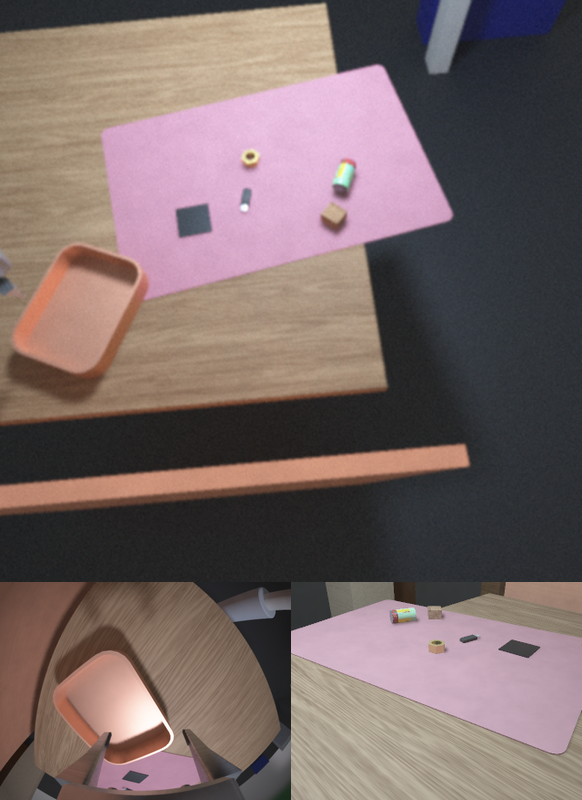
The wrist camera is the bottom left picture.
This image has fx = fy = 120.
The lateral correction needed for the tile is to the left.
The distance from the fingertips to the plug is 419mm.
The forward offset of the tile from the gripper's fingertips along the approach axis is 124mm.
